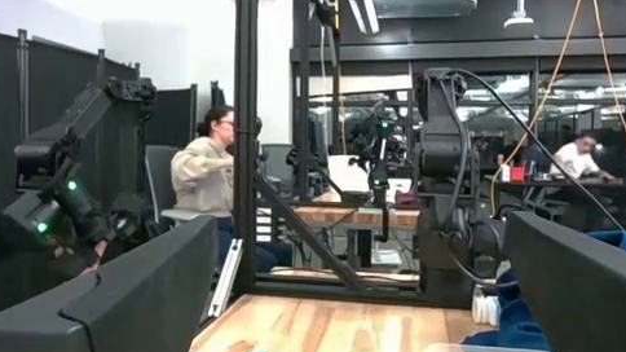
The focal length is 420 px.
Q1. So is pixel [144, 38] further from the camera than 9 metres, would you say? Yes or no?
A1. No.

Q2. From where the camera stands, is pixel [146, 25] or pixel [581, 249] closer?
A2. pixel [581, 249]

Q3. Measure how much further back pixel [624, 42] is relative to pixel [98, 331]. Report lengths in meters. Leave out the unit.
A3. 3.95

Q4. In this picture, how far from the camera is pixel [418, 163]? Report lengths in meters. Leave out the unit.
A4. 0.54

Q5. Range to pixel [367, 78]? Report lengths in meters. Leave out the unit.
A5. 4.54

